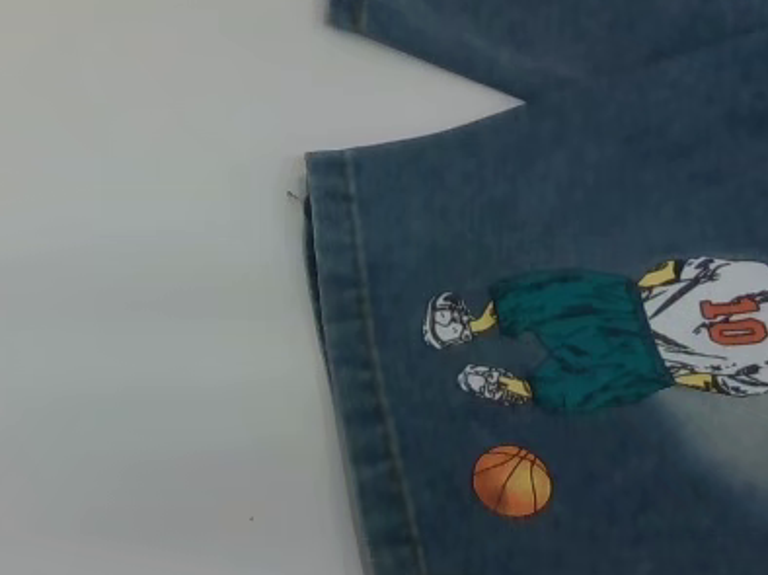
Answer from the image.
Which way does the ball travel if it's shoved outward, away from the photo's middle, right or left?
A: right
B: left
A
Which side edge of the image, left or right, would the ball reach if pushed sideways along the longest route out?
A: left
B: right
A
